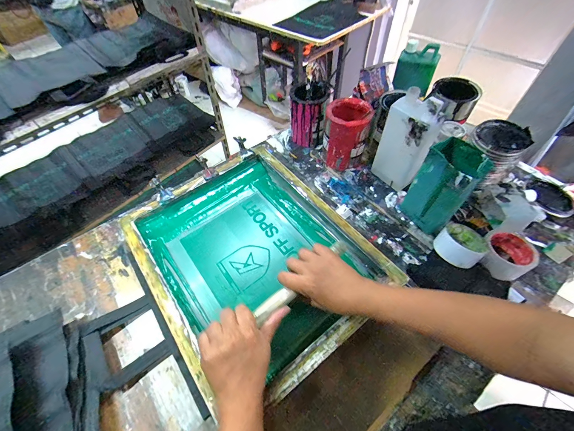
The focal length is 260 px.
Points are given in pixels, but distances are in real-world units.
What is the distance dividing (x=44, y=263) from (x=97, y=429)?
38.9cm

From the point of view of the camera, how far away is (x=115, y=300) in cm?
54.3

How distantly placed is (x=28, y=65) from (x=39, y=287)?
1139 mm

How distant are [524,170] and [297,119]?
621 mm

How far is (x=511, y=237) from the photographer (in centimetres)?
54.1

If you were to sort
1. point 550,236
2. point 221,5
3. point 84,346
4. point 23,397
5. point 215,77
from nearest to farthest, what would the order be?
point 23,397 < point 84,346 < point 550,236 < point 221,5 < point 215,77

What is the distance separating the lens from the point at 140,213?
1.993 feet

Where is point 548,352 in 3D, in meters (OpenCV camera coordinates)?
(0.291, 0.153, 0.293)

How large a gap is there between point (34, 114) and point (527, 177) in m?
1.498

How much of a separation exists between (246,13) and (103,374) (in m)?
2.024

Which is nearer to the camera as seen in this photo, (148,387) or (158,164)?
(148,387)

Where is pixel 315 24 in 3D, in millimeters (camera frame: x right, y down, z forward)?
(158, -1040, 1437)

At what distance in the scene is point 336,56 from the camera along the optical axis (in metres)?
1.843

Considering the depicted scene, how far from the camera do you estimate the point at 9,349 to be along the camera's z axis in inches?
16.54

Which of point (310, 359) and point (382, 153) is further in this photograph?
point (382, 153)

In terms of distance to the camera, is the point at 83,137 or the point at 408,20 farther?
the point at 408,20

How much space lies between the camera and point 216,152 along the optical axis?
192.4 centimetres

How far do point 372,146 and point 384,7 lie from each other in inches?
62.15

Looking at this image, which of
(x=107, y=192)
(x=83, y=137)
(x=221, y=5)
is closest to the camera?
(x=107, y=192)

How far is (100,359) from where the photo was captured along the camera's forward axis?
1.529 ft

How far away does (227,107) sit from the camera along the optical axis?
2435 millimetres

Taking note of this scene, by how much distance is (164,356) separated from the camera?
47.8 centimetres

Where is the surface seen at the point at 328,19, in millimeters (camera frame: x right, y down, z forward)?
(224, -1051, 1412)
